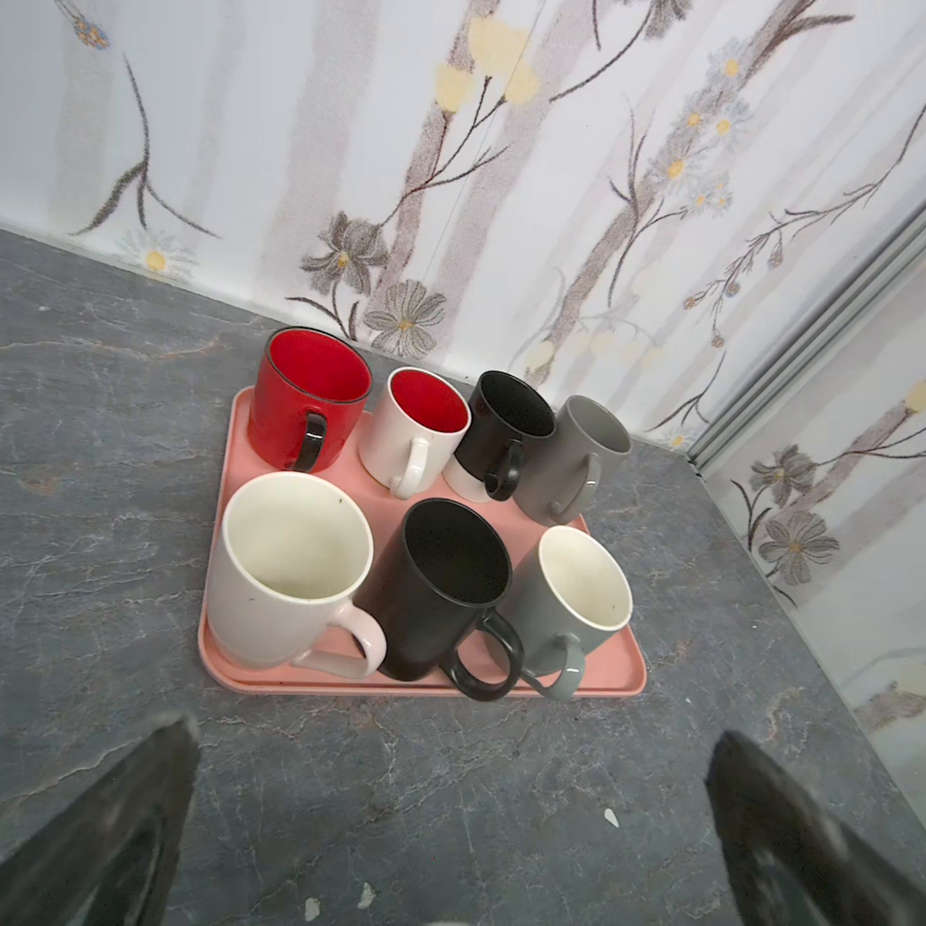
keeping the gripper still, which horizontal direction in the frame should the pink tray at (615,677) go to line up with it?
Answer: Left.
Given the black mug at (456,554) and the grey mug at (574,457), which one is farther from the end-effector's fingertips?
Answer: The grey mug.
Which horizontal direction does the black mug at (456,554) take toward the white glazed ceramic mug at (291,551) in this image, right or left?
Answer: Left.
Does the grey mug at (574,457) lie closer to the camera than the white glazed ceramic mug at (291,551), or farther from it?
Answer: Farther.
If the grey mug at (574,457) were slid to the pink tray at (615,677), which way would it move in the image, down or up?
Answer: Down.
